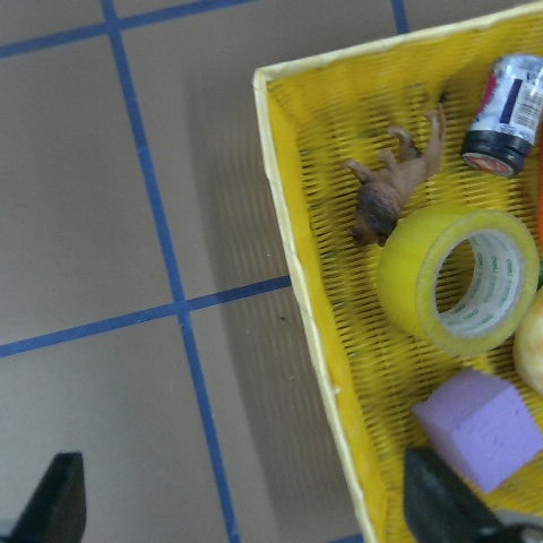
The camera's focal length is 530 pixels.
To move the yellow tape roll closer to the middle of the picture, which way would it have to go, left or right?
left
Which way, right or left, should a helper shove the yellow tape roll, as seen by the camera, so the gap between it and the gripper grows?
right
